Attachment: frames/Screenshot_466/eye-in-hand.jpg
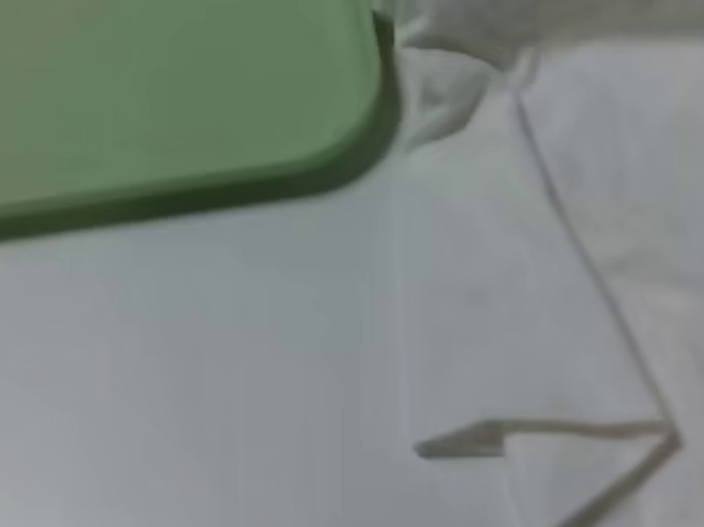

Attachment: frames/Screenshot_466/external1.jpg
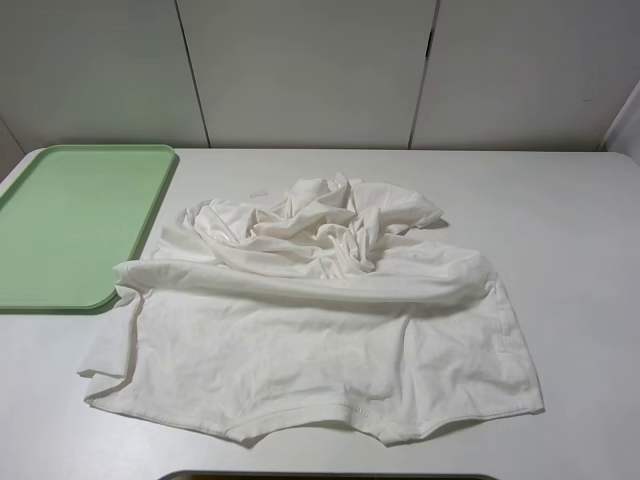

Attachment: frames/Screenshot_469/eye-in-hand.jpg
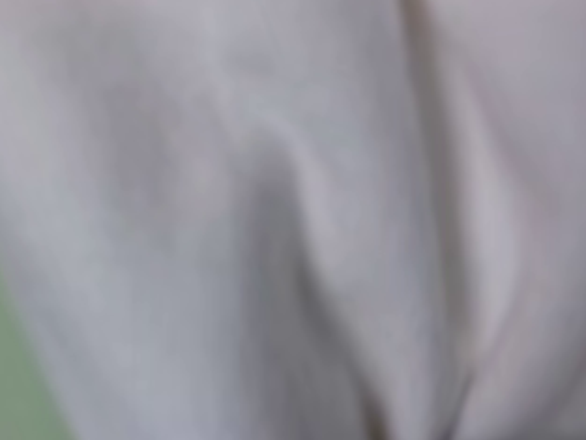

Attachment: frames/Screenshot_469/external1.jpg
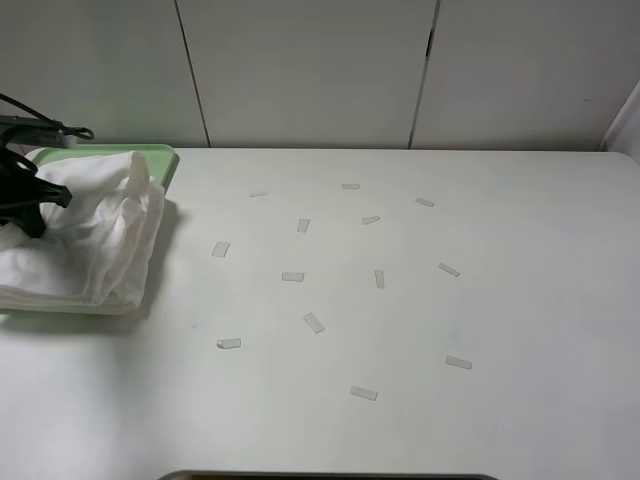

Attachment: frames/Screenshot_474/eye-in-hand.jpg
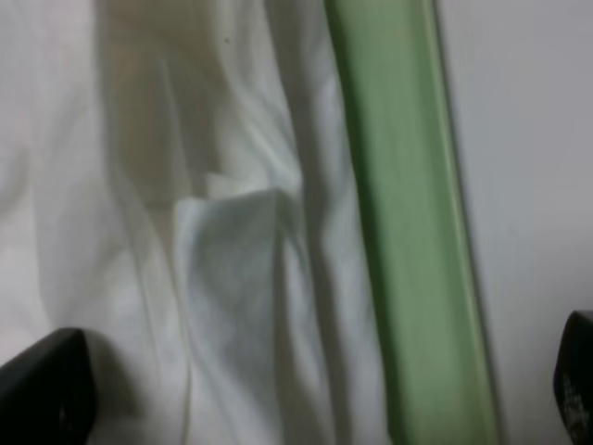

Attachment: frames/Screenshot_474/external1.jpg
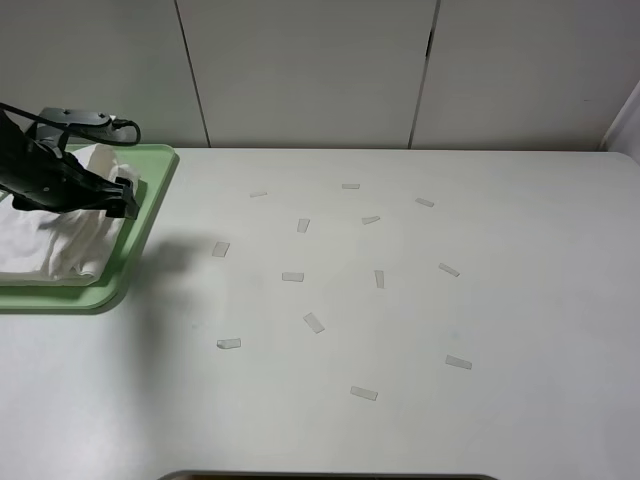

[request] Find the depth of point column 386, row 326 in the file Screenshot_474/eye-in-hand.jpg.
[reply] 0.167 m, roughly.
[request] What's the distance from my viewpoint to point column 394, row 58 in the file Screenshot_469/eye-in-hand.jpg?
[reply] Point column 394, row 58 in the file Screenshot_469/eye-in-hand.jpg sits about 0.118 m away.
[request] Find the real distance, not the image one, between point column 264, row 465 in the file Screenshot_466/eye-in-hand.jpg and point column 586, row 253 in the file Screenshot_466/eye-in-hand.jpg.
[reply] The distance is about 0.109 m.
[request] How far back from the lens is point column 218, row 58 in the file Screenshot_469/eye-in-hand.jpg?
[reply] I'd say 0.117 m.
